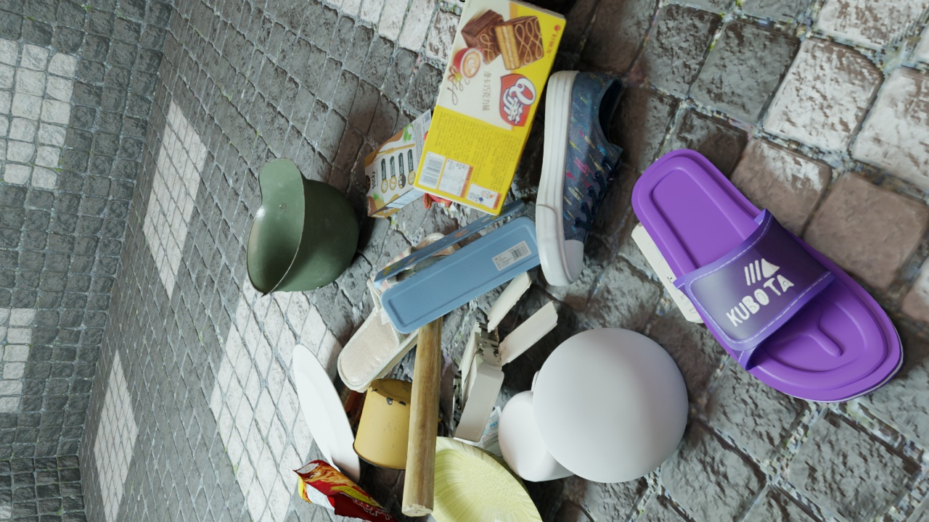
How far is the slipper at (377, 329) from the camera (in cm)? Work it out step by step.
Opposite edges: (426, 236), (362, 393)
True size across the view ≈ 23.6 cm
Size in pixels = √((426 − 362)² + (393 − 236)²) = 170 px
Focal length ≈ 670 px
Distance = focal length × true size ÷ size in pixels = 670 × 23.6 ÷ 170 = 93.0 cm
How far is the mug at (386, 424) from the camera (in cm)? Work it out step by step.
Opposite edges: (387, 378), (378, 466)
True size across the view ≈ 12.2 cm
Size in pixels = √((387 − 378)² + (466 − 378)²) = 88 px
Distance = focal length × true size ÷ size in pixels = 670 × 12.2 ÷ 88 = 92.9 cm
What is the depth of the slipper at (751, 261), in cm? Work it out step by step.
Opposite edges: (634, 184), (881, 386)
True size across the view ≈ 26.0 cm
Size in pixels = √((881 − 634)² + (386 − 184)²) = 319 px
Distance = focal length × true size ÷ size in pixels = 670 × 26.0 ÷ 319 = 54.6 cm
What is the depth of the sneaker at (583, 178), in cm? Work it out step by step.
Opposite edges: (587, 72), (567, 286)
True size across the view ≈ 22.8 cm
Size in pixels = √((587 − 567)² + (286 − 72)²) = 215 px
Distance = focal length × true size ÷ size in pixels = 670 × 22.8 ÷ 215 = 71.1 cm
